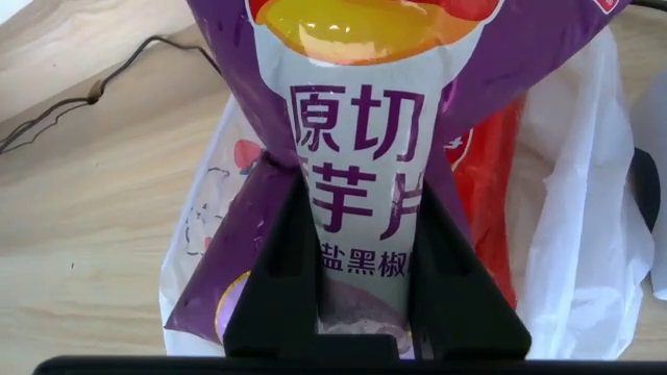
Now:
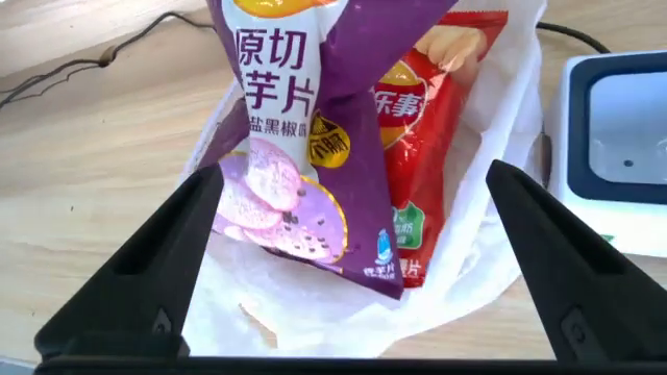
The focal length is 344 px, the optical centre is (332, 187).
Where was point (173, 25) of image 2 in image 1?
[157, 50]
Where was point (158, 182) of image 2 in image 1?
[159, 231]
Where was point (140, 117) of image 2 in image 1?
[133, 156]
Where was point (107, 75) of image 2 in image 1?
[97, 112]
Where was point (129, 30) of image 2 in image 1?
[114, 61]
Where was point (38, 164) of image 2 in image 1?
[35, 217]
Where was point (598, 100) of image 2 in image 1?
out of view
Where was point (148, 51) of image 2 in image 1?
[136, 82]
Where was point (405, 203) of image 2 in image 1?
hidden
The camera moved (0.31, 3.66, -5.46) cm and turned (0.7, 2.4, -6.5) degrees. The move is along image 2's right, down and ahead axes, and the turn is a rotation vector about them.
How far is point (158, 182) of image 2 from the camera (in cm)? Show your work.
In image 1: (159, 231)
Lens distortion: small
Without the rotation = (159, 231) rotated by (-0.7, -2.4, 6.5) degrees = (136, 215)
Disparity in y = 215 - 182 = 33 px
Pixels from centre = 215 - 187 = 28 px
Depth = (focal length * move down - pixels from centre * move ahead) / disparity = (344 * 3.66 - 28 * (-5.46)) / 33 = (1259.04 - (-152.88)) / 33 = 1411.92 / 33 = 42.8 cm
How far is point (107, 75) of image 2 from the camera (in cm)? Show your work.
In image 1: (97, 112)
Lens distortion: small
Without the rotation = (97, 112) rotated by (-0.7, -2.4, 6.5) degrees = (86, 87)
Disparity in x = 86 - 107 = -21 px
Pixels from centre = 86 - 332 = -246 px
Depth = (focal length * move right - pixels from centre * move ahead) / disparity = (344 * 0.31 - (-246) * (-5.46)) / (-21) = (106.64 - 1343.16) / (-21) = -1236.52 / (-21) = 58.9 cm
